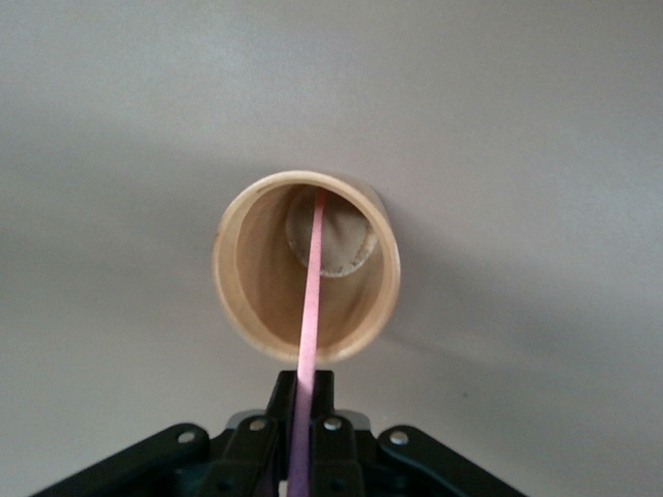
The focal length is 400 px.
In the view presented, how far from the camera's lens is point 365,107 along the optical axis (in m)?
0.27

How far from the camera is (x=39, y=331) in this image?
1.083 feet

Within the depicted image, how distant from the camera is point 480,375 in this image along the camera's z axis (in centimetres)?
30.3

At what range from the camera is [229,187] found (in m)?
0.29

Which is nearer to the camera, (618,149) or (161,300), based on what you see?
(618,149)

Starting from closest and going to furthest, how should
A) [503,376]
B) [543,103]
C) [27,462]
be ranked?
1. [543,103]
2. [503,376]
3. [27,462]

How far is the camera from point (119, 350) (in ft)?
1.07

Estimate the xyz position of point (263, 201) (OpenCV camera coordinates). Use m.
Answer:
(-0.035, -0.024, 0.201)

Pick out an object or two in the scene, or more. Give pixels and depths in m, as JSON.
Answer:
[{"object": "wooden cup", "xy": [249, 300], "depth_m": 0.192}, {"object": "chopstick", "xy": [312, 290], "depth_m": 0.191}]

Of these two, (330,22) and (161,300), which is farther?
(161,300)

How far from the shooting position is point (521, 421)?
30.7cm

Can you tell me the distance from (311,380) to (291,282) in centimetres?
10.8

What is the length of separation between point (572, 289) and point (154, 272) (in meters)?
0.31

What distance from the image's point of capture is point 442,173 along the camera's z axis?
27.6cm

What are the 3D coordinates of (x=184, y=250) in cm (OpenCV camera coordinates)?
(-11.3, 0.0, 30.4)

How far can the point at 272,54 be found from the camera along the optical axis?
27.1 centimetres

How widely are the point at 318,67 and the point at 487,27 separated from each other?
112 millimetres

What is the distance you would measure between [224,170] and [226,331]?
0.409ft
